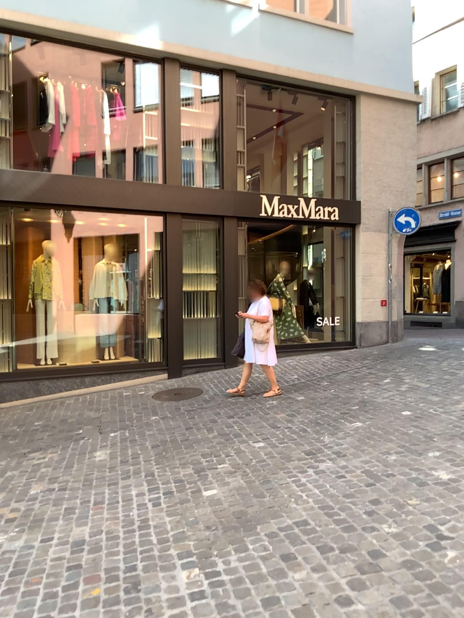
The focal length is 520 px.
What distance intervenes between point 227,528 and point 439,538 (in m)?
1.20

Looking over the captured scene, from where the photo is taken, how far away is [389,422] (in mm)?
4898

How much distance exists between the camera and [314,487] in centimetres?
357

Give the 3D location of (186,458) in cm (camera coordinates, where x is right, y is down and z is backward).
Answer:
(-41, 134, -455)

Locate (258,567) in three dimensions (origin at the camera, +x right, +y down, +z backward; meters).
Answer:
(0.13, 1.32, -2.62)

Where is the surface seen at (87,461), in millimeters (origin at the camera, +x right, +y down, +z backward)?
(-1342, 1416, -4734)

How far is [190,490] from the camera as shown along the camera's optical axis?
3799 mm

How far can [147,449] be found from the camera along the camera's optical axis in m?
4.95

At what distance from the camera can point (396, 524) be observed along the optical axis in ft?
9.55

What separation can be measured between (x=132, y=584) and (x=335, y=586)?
1003mm

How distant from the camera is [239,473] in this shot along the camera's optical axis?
403 cm

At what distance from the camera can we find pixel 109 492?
3914 millimetres

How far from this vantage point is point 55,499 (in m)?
3.86

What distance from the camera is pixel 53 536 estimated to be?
10.6 ft
